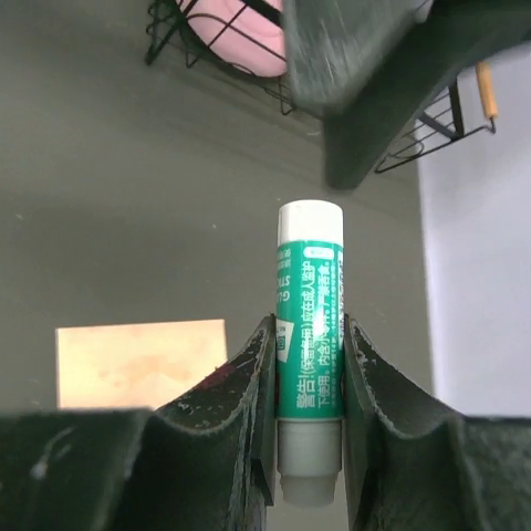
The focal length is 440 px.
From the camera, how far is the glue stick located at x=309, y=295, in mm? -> 119mm
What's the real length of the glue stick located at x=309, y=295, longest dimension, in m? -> 0.083m
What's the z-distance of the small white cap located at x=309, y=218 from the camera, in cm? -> 12.3cm
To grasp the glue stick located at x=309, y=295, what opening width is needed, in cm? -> 1.8cm
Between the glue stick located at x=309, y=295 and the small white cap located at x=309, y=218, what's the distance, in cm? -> 2.2cm
